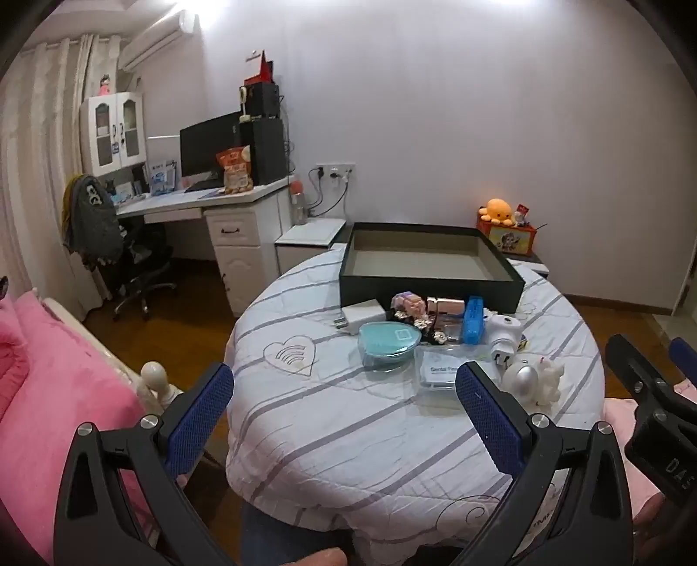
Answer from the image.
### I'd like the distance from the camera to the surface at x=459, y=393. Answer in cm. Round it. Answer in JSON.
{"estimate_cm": 10}

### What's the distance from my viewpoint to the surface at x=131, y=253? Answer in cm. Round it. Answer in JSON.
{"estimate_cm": 135}

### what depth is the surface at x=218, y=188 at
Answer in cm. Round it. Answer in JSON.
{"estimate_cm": 140}

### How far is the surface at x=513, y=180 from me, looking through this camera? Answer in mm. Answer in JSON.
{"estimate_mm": 1244}

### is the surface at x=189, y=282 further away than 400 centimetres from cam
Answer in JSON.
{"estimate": false}

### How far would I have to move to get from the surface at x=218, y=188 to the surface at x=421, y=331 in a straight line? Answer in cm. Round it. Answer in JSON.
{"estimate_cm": 152}

